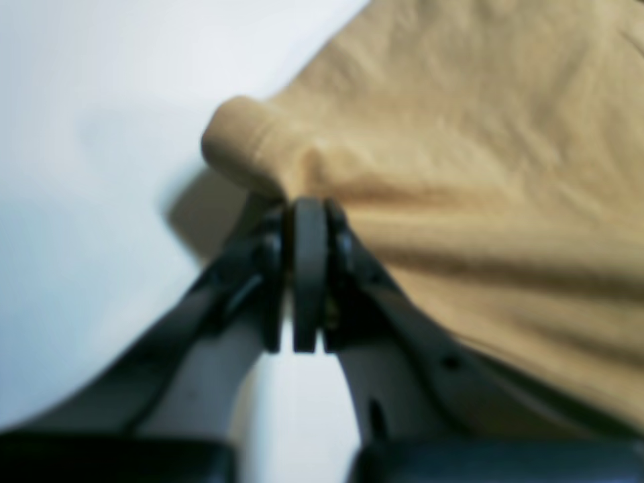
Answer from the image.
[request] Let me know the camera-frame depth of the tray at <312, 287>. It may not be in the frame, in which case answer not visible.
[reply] not visible
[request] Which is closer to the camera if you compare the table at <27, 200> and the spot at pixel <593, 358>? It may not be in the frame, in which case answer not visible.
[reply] the table at <27, 200>
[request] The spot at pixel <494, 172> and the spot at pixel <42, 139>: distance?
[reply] about 19.6 cm
